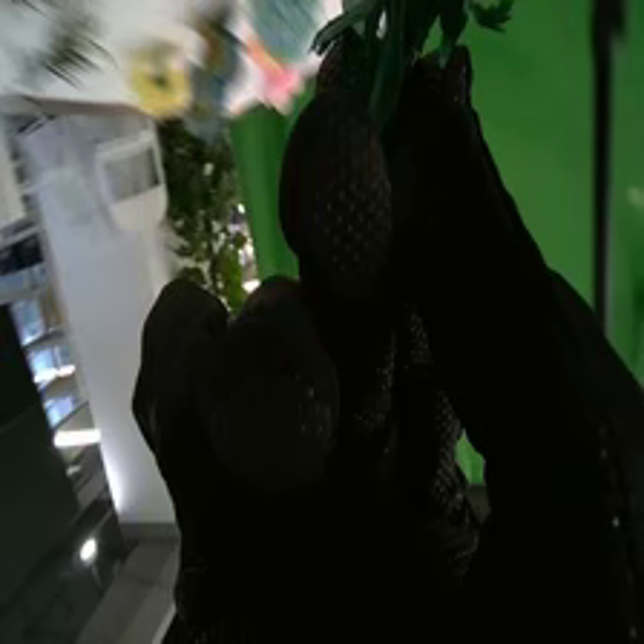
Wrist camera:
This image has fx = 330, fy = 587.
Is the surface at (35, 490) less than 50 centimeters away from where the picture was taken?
Nope
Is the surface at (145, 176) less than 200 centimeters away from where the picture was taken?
Nope
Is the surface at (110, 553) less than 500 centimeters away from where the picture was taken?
Yep
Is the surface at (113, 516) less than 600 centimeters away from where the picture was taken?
Yep
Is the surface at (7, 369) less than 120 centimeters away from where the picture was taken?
Yep
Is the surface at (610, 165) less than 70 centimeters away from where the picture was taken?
Yep
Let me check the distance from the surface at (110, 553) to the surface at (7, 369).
The surface at (110, 553) and the surface at (7, 369) sit about 313 centimeters from each other.
